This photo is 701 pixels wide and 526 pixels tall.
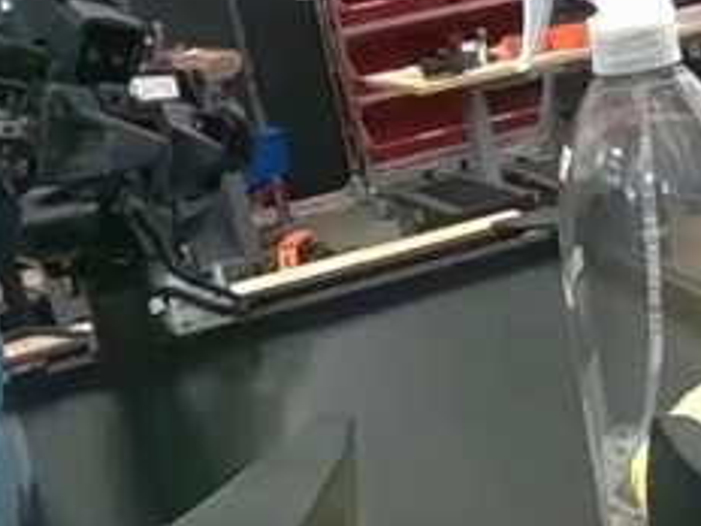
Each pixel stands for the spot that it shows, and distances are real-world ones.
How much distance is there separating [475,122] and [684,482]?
3.52 meters

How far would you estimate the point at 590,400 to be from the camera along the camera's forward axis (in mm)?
392

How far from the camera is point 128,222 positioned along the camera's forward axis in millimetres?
740

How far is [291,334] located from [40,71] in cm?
26.7

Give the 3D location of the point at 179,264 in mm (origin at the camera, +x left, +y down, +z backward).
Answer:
(132, 1, -784)

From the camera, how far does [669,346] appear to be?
362 mm

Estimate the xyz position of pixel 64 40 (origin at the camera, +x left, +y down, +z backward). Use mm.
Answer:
(177, -139, -629)

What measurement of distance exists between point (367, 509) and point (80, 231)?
1.145 feet

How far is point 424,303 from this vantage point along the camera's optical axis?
0.78 metres

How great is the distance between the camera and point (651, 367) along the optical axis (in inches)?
14.49

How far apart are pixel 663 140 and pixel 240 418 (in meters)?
0.37

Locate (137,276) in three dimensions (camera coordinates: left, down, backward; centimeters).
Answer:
(16.2, 1.1, -76.8)

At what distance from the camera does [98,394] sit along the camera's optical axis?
74.0cm

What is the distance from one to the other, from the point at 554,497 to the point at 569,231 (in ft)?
0.51

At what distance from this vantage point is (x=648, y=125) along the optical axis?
350mm

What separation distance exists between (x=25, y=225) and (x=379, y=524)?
0.38 metres

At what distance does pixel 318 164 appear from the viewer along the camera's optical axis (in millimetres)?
4702

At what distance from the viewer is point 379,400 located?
614 mm
